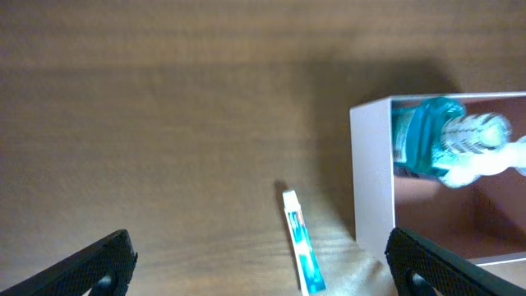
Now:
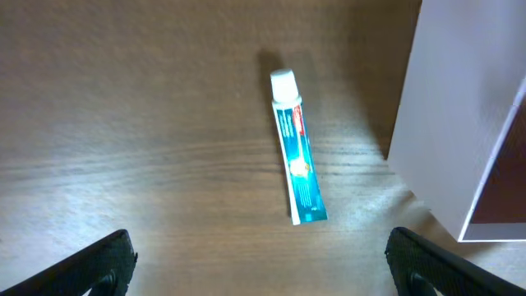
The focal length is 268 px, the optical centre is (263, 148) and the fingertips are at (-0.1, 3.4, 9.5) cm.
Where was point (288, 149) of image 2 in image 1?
[296, 236]
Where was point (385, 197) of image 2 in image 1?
[362, 270]
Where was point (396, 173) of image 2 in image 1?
[365, 249]
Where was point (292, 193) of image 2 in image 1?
[301, 269]
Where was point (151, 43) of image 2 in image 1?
[217, 180]
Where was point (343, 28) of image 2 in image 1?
[317, 167]
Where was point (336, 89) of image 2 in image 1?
[318, 199]
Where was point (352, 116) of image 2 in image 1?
[329, 214]
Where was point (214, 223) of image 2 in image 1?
out of view
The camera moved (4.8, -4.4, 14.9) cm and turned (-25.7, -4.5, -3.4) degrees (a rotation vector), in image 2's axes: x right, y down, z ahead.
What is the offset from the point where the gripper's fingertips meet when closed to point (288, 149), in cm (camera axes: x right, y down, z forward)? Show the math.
Match in image 1: (296, 236)
Lens distortion: small
Corrected for the turn = (296, 236) rotated by (25.7, 4.5, 3.4) degrees = (314, 115)
Shift in y = 115 - 149 = -34 px
Pixels from centre = 115 - 148 = -33 px
Depth = (focal length * move down - pixels from centre * move ahead) / shift = (268 * (-4.4) - (-33) * 14.9) / (-34) = (-1179.2 - (-491.7)) / (-34) = -687.5 / (-34) = 20.2 cm
Right of the camera = (x - centre x) * depth / focal length = (288 - 263) * 20.2 / 268 = 1.9 cm
Down from the camera = (y - centre y) * depth / focal length = (149 - 148) * 20.2 / 268 = 0.1 cm
From the fingertips = (right, down, depth) - fingertips = (1.9, 0.1, 20.2) - (-0.1, 3.4, 9.5) = (2.0, -3.3, 10.7) cm
Between the fingers? no
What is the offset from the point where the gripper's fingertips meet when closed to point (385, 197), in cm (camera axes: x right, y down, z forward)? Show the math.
Match in image 1: (362, 270)
Lens distortion: small
Corrected for the turn = (362, 270) rotated by (25.7, 4.5, 3.4) degrees = (372, 150)
Shift in y = 150 - 197 = -47 px
Pixels from centre = 150 - 148 = 2 px
Depth = (focal length * move down - pixels from centre * move ahead) / shift = (268 * (-4.4) - 2 * 14.9) / (-47) = (-1179.2 - 29.8) / (-47) = -1209 / (-47) = 25.7 cm
Right of the camera = (x - centre x) * depth / focal length = (385 - 263) * 25.7 / 268 = 11.7 cm
Down from the camera = (y - centre y) * depth / focal length = (197 - 148) * 25.7 / 268 = 4.7 cm
From the fingertips = (right, down, depth) - fingertips = (11.7, 4.7, 25.7) - (-0.1, 3.4, 9.5) = (11.8, 1.3, 16.2) cm
Between the fingers? no
